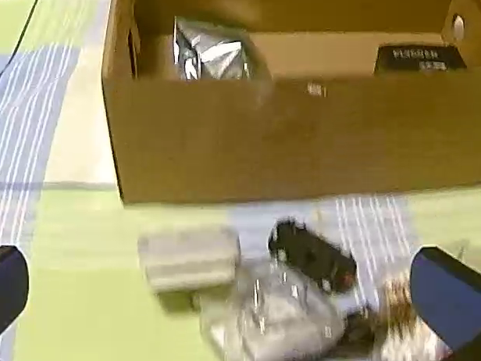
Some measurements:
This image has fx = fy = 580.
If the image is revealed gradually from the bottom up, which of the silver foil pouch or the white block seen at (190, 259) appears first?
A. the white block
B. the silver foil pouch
A
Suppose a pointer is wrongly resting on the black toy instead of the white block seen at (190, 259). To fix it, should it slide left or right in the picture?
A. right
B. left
B
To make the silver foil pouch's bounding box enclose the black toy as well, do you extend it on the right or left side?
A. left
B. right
B
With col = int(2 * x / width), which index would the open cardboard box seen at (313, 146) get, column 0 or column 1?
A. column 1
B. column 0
A
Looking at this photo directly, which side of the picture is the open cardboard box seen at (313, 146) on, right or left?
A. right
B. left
A
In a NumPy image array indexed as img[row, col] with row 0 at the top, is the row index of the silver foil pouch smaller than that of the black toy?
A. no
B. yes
B
